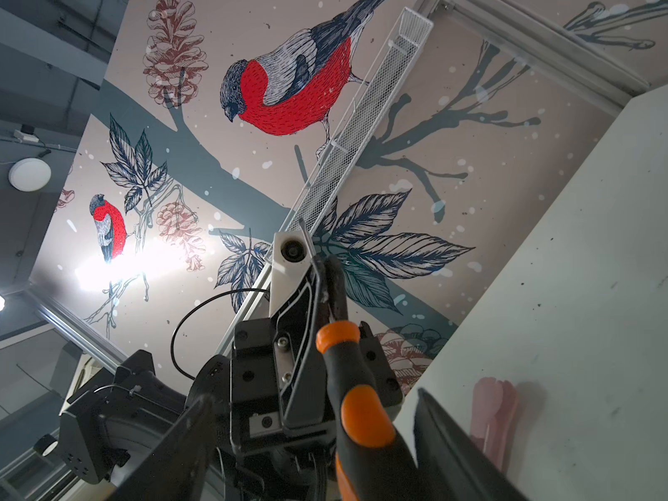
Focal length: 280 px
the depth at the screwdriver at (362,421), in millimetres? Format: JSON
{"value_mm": 94}

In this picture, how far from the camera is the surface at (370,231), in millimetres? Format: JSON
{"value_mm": 600}

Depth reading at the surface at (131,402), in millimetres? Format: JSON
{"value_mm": 281}

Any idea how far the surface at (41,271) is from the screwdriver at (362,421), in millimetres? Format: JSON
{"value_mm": 1033}

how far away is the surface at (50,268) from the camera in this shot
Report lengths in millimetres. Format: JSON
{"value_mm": 719}

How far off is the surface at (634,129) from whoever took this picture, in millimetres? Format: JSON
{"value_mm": 413}

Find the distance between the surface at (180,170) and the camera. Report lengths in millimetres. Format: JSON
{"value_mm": 638}

